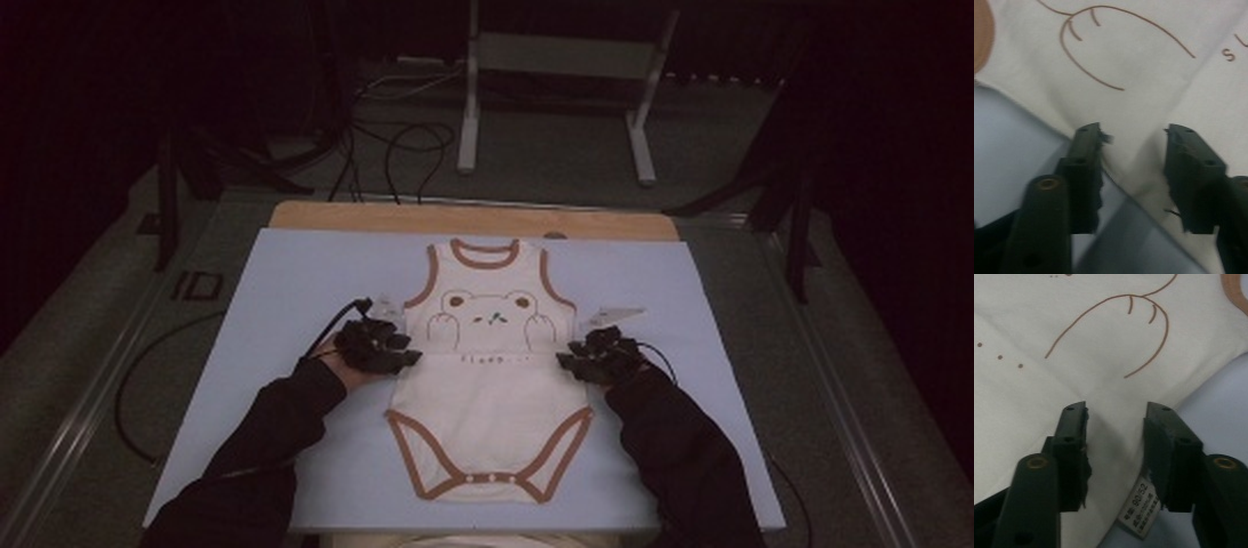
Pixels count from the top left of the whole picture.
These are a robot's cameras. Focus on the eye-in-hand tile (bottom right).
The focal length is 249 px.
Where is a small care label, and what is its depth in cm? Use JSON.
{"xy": [1141, 501], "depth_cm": 9.9}
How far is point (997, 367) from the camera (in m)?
0.127
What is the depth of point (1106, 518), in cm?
9.5
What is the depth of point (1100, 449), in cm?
9.4
